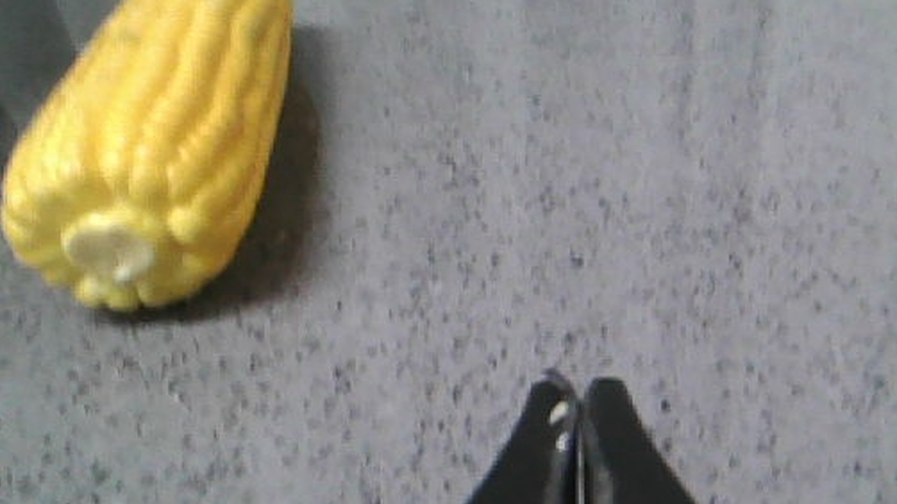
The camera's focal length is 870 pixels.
Prompt: Which way should I jog the tool to line it up with the corn located at (134, 174), left or right?
Response: Left

Prompt: how about the corn located at (134, 174), up or down from the gripper's centerline in the gripper cam?
Response: Up

